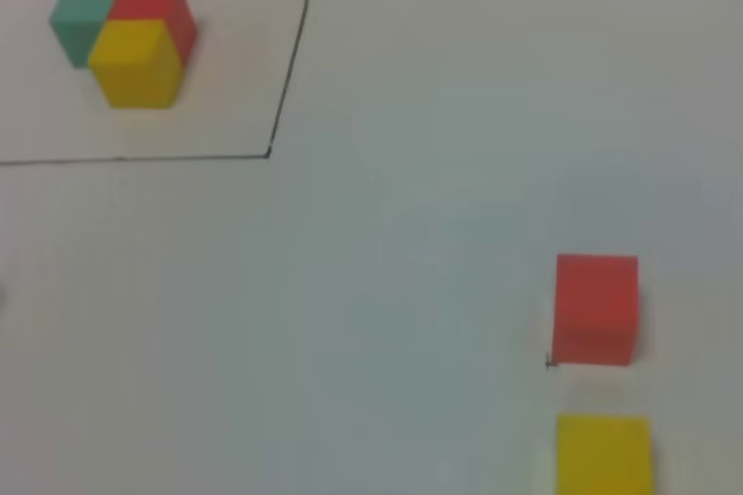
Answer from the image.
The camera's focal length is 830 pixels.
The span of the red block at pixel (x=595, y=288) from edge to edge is 3.9 cm.
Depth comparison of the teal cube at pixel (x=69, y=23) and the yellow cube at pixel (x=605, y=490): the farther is the teal cube.
